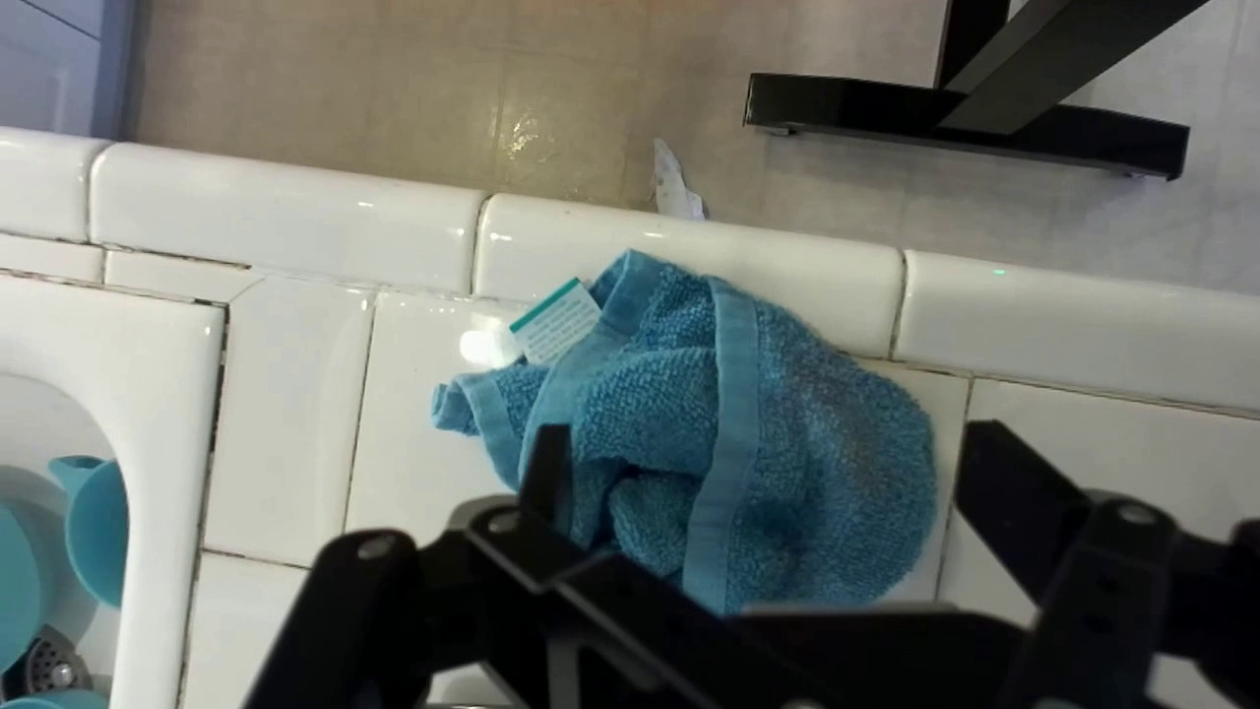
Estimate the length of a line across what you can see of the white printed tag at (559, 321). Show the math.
Real span ≈ 3.2 cm
Edge pixels: (523, 350), (592, 297)
Span in the image = √((592 − 523)² + (350 − 297)²) = 87 px
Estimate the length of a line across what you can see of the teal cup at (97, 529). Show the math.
Real span ≈ 9.4 cm
Edge pixels: (82, 456), (114, 607)
Span in the image = √((114 − 82)² + (607 − 456)²) = 154 px
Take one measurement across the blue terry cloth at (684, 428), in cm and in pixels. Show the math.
Real span ≈ 13.0 cm
Edge pixels: (554, 364), (922, 545)
Span in the image = √((922 − 554)² + (545 − 364)²) = 410 px
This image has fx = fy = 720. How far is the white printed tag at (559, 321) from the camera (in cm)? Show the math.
Depth = focal length × real span / span in the image = 720 × 3.2 / 87 = 26.5 cm
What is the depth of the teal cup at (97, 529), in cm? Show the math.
Depth = focal length × real span / span in the image = 720 × 9.4 / 154 = 43.9 cm
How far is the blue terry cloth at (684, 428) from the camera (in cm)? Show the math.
Depth = focal length × real span / span in the image = 720 × 13.0 / 410 = 22.8 cm
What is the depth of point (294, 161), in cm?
127.5
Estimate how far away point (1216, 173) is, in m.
1.103
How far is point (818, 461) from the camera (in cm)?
22.6
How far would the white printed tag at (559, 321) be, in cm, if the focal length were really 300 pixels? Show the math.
Depth = focal length × real span / span in the image = 300 × 3.2 / 87 = 11.0 cm
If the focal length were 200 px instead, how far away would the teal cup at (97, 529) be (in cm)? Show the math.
Depth = focal length × real span / span in the image = 200 × 9.4 / 154 = 12.2 cm
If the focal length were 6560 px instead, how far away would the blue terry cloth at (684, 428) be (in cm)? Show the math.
Depth = focal length × real span / span in the image = 6560 × 13.0 / 410 = 208.0 cm
